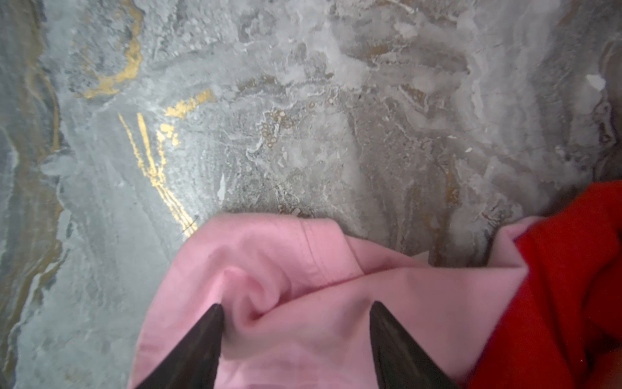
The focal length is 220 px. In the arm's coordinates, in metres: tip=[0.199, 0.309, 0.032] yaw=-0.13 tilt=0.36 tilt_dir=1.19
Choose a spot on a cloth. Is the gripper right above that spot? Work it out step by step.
Cloth: at (303, 269)
Going straight down, the gripper lands at: (292, 301)
Offset right in the picture: about 0.005 m
Offset up in the picture: about 0.016 m
Picture right, in the arm's axes = (cos(yaw), sin(yaw)) = (cos(-0.13), sin(-0.13)) = (0.992, -0.130)
Picture up, in the arm's axes = (-sin(yaw), cos(yaw)) = (0.130, 0.992)
Move = offset right * picture right + offset up * picture up = 0.005 * (0.992, -0.130) + 0.016 * (0.130, 0.992) = (0.007, 0.015) m
Goal = tip + move = (0.199, 0.309) + (0.007, 0.015) = (0.206, 0.324) m
Length of the move = sqrt(0.007^2 + 0.015^2) = 0.017 m
Lined up (within 0.02 m)? 0.017 < 0.02, so yes
